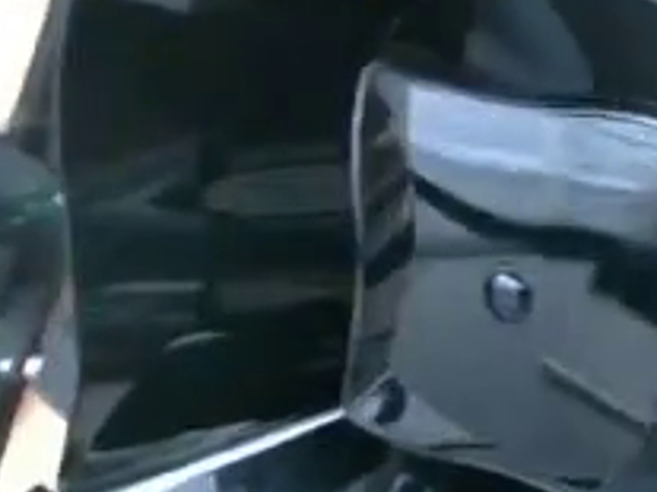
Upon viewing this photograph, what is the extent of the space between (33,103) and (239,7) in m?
0.61

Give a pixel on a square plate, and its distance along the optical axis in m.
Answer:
(544,255), 0.119 m

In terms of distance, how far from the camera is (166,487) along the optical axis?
0.14 metres

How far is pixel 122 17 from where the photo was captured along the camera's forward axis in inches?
4.96

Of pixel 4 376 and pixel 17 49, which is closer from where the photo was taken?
pixel 4 376

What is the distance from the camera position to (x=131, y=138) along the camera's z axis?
0.13m

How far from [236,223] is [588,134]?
0.155 ft

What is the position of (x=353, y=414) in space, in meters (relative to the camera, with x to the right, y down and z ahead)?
(0.004, 0.022, 0.139)

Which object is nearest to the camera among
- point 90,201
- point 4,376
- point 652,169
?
point 652,169

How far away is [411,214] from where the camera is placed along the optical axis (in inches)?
5.13

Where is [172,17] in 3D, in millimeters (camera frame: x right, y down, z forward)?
(-16, -26, 127)

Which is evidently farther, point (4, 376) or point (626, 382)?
point (4, 376)

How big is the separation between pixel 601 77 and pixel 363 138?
34mm

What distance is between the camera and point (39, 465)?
0.67 metres

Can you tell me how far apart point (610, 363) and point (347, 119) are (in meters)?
0.04

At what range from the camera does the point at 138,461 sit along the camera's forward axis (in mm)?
140

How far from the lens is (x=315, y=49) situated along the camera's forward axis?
12.7 centimetres

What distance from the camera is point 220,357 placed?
14.0cm
